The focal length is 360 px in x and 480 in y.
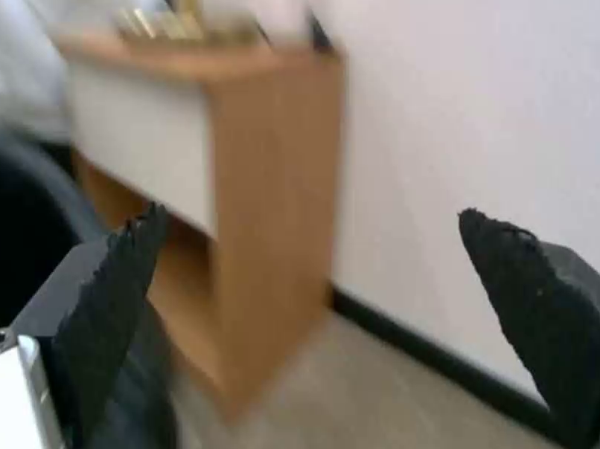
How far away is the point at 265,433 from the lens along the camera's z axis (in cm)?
62.6

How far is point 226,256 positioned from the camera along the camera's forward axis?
0.497 meters

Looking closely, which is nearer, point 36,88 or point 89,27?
point 36,88

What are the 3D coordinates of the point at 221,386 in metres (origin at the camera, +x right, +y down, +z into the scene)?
(-0.129, 0.200, 0.593)

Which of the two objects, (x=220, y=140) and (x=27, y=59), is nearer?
(x=220, y=140)

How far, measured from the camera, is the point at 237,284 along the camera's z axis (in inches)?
20.79

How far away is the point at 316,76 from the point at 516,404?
0.546m

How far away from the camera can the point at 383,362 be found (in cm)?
76.4

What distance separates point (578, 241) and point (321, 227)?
0.392 m

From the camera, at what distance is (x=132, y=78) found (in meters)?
0.508

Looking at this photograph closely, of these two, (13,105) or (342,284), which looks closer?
(13,105)

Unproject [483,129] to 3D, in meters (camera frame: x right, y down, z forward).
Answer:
(0.288, -0.112, 0.583)

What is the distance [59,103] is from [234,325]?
0.467 m

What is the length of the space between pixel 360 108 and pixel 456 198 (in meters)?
0.212

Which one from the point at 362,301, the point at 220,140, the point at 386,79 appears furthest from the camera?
the point at 362,301

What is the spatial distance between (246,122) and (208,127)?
0.169ft

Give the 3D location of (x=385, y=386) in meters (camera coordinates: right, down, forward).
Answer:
(0.166, 0.237, 0.718)

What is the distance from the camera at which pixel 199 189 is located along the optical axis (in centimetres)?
49.0

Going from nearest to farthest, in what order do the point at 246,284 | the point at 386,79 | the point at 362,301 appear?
1. the point at 246,284
2. the point at 386,79
3. the point at 362,301

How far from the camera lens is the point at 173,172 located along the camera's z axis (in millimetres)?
514

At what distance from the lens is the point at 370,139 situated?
702 millimetres

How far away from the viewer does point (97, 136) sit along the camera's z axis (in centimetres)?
62.6

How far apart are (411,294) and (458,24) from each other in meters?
0.371
